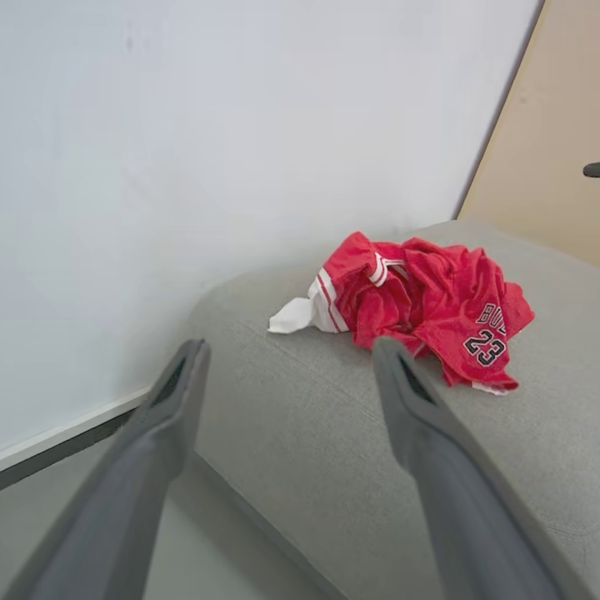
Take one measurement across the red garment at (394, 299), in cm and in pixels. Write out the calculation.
Actual size ≈ 23.1 cm
Opposite edges: (315, 280), (520, 330)
Size in the image = sqrt((520 - 315)^2 + (330 - 280)^2) = 211 px
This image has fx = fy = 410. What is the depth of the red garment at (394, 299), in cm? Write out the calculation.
Distance from the camera = focal length * actual size / size in the image = 410 * 23.1 / 211 = 44.9 cm
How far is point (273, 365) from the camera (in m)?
0.480
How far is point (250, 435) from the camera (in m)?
0.501
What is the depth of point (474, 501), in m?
0.062
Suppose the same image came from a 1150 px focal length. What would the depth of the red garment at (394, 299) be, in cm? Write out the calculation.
Distance from the camera = focal length * actual size / size in the image = 1150 * 23.1 / 211 = 125.9 cm
